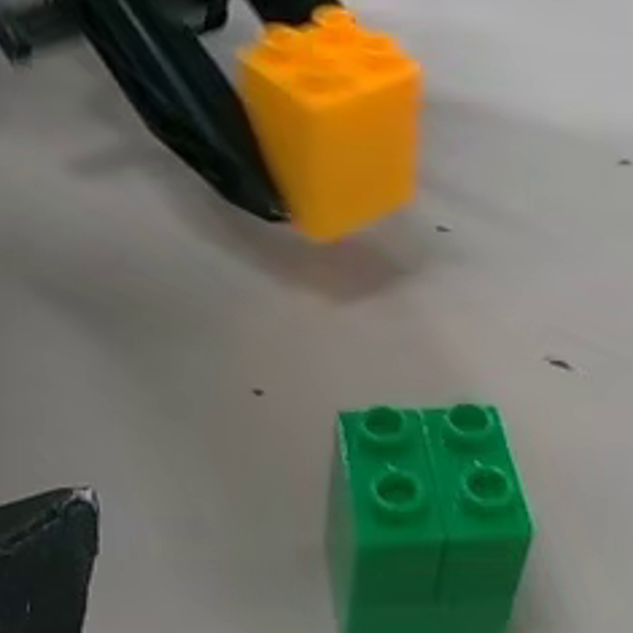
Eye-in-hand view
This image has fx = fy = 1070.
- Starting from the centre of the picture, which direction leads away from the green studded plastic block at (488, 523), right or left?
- Left.
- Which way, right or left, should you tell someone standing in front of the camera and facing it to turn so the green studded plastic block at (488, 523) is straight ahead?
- Left.
